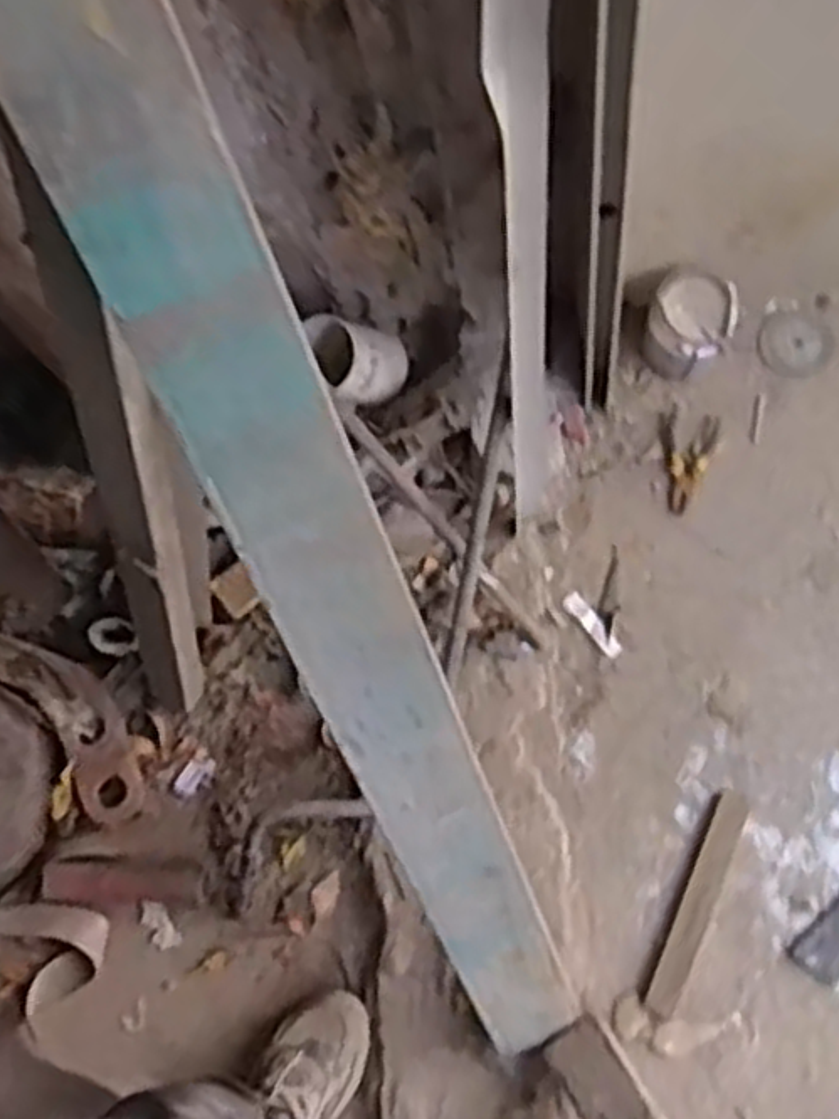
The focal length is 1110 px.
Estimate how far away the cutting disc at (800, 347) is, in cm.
152.8
